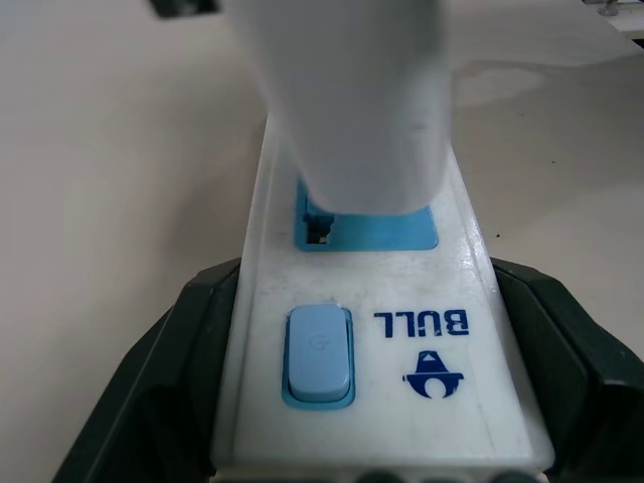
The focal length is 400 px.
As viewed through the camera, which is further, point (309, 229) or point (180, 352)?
point (309, 229)

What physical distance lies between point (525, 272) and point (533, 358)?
1.8 centimetres

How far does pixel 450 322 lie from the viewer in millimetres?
78

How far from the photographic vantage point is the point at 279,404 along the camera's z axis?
2.72 inches

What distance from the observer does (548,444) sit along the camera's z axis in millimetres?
64

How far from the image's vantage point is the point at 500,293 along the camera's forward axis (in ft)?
0.27

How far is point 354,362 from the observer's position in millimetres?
73

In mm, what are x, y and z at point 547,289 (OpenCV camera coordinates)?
(42, 9, 73)

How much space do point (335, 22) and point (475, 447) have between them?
0.07 metres

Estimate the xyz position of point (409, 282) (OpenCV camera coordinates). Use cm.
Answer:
(1.8, 0.8, 8.4)

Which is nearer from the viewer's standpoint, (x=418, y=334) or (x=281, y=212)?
(x=418, y=334)

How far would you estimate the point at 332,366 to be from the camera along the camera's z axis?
7.1 centimetres

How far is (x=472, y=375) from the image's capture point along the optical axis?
7.1 centimetres

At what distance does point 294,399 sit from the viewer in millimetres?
69

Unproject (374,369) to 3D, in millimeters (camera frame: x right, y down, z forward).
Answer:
(10, 23, 73)

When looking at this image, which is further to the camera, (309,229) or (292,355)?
(309,229)

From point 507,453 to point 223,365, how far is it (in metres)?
0.05

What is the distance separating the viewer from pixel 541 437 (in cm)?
6.5
